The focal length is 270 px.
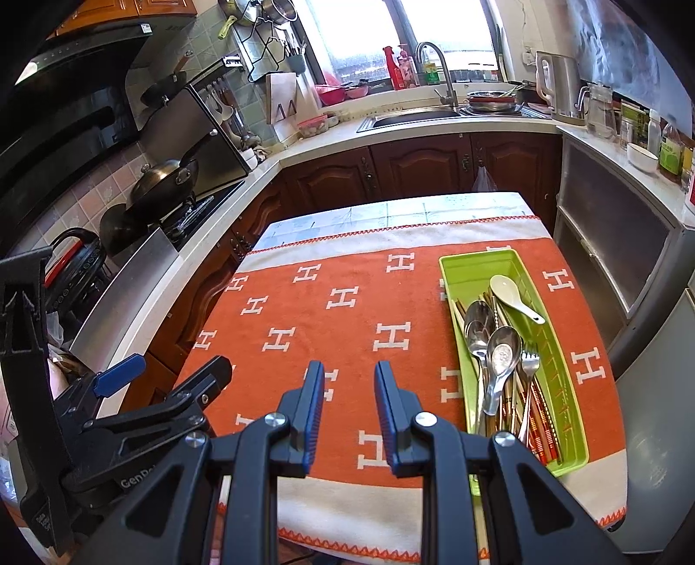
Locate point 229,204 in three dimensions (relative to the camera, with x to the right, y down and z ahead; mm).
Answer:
(-344, -277, 682)

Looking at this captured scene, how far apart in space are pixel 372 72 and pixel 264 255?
125.1 cm

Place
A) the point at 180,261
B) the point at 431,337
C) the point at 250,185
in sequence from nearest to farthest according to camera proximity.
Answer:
the point at 431,337 < the point at 180,261 < the point at 250,185

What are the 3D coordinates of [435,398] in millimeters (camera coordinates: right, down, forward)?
(97, 110, 270)

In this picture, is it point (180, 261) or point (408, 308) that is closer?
point (408, 308)

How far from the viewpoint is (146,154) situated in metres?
0.78

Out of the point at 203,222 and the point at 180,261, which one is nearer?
the point at 180,261

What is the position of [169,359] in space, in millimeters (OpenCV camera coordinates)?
(-382, 127, 464)

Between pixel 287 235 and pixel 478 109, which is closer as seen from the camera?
pixel 287 235

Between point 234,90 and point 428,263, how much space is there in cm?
112.4

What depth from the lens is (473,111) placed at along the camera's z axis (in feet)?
2.63

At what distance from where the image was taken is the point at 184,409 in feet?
0.34

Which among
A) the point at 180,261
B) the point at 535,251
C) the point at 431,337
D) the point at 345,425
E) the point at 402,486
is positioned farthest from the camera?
the point at 180,261

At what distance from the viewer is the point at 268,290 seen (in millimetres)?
494

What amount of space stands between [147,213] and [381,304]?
2.471 ft

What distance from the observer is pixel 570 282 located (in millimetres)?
302

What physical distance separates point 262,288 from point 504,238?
1.538 ft

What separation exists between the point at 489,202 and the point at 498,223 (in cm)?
9.6

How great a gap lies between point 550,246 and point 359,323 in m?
0.36

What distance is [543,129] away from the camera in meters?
0.60

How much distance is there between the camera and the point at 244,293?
1.677 feet

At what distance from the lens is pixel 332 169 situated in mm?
910

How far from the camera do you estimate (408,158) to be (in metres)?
0.83
